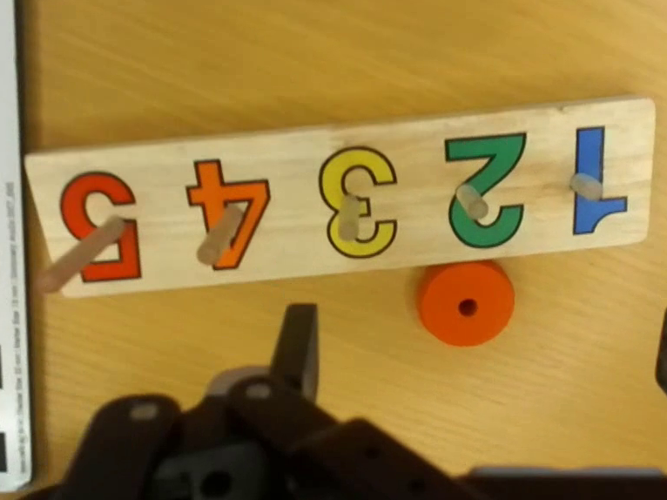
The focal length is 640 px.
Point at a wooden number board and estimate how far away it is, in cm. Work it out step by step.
Pixel: (281, 172)
Edges: (43, 226), (652, 169)
Span in the image = sqrt((652 - 43)^2 + (226 - 169)^2) = 612 px
Actual span: about 21.3 cm
Depth = focal length * actual span / span in the image = 640 * 21.3 / 612 = 22.3 cm
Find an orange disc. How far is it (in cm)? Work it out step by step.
Pixel: (467, 293)
Edges: (418, 307), (514, 301)
Span in the image = sqrt((514 - 418)^2 + (307 - 301)^2) = 96 px
Actual span: about 3.6 cm
Depth = focal length * actual span / span in the image = 640 * 3.6 / 96 = 24.0 cm
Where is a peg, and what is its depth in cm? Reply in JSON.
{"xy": [107, 233], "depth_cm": 20.9}
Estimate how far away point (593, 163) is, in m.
0.22
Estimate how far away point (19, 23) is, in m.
0.21
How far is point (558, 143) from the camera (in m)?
0.22
